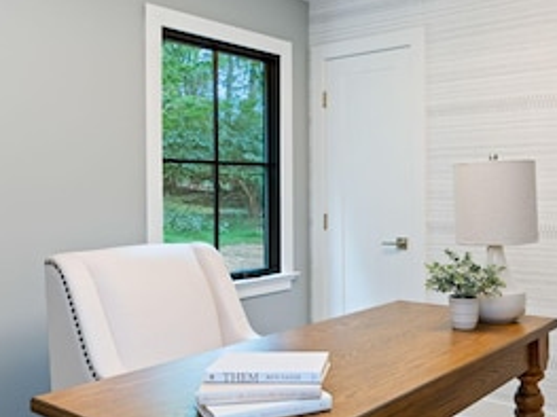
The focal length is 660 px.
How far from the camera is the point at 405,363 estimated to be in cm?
175

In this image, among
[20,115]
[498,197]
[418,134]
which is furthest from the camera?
[418,134]

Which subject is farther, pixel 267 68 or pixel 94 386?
pixel 267 68

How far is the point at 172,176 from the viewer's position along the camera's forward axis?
3.41 m

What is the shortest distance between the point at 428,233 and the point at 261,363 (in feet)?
7.57

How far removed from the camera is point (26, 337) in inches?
112

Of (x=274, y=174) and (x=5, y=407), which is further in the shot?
(x=274, y=174)

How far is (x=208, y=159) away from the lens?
11.8 ft

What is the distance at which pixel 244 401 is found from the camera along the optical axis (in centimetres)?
140

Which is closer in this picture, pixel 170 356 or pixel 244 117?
pixel 170 356

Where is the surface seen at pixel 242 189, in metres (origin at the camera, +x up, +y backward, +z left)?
(0.11, -3.81, 0.19)

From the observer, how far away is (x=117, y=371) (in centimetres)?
213

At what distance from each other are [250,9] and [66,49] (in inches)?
47.2

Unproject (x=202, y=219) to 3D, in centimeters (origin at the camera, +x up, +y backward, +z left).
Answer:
(-5, -356, 39)

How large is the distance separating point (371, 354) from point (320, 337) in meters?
0.25

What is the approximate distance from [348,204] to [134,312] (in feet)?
6.39

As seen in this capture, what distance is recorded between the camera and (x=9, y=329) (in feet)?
9.13

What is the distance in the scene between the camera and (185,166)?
3.47 metres

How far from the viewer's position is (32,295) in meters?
2.85

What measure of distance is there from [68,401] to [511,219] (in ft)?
4.51

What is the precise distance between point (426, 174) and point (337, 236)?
0.73 meters

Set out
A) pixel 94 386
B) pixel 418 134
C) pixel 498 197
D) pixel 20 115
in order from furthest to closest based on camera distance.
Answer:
pixel 418 134 > pixel 20 115 > pixel 498 197 > pixel 94 386

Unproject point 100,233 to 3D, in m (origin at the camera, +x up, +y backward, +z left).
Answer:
(-0.11, -3.06, 0.79)
